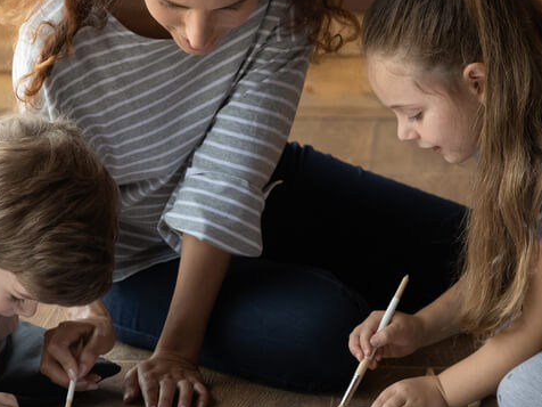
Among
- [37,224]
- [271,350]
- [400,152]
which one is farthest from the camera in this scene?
[400,152]

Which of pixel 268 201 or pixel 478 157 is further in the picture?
pixel 268 201

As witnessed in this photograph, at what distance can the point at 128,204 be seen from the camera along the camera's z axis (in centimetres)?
187

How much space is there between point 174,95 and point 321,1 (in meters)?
0.21

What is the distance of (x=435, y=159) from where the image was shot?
297cm

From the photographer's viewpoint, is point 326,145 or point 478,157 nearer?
point 478,157

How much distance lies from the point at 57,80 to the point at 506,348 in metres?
0.60

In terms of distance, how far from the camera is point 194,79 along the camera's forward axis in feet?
5.93

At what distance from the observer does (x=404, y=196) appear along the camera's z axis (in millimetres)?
2042

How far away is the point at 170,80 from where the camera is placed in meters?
1.80

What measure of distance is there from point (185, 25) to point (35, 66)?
9.7 inches

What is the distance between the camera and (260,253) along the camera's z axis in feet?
6.01

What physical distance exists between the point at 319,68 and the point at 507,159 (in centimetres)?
188

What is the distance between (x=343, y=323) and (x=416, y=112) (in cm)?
36

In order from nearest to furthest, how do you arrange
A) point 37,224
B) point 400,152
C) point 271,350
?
point 37,224 → point 271,350 → point 400,152

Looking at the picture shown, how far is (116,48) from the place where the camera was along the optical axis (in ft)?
5.83

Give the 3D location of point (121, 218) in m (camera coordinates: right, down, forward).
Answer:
(-0.19, 0.02, 1.89)

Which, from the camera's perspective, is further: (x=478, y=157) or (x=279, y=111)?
(x=279, y=111)

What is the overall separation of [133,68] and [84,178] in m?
0.34

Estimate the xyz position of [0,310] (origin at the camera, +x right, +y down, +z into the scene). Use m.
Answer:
(-0.27, 0.11, 1.52)

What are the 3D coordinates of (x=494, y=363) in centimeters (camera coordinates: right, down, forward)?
(24, 17, 162)

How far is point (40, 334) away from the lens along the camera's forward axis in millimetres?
1796

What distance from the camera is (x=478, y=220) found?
1.52 m
